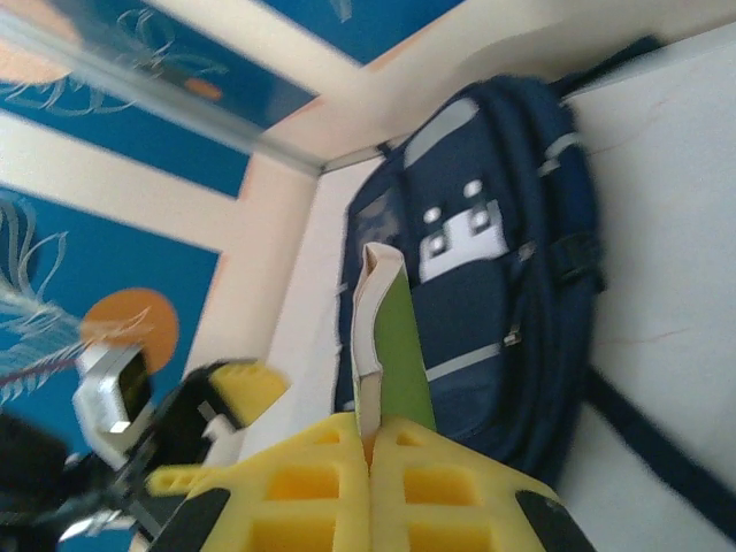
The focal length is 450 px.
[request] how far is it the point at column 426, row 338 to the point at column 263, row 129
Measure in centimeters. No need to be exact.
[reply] 61 cm.
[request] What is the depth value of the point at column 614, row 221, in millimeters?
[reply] 365 mm.
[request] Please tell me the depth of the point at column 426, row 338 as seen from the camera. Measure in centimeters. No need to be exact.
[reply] 43 cm.
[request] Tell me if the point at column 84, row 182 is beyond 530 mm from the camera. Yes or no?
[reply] Yes.
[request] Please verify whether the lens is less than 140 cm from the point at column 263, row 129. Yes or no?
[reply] Yes.
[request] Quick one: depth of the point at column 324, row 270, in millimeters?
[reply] 779 mm.
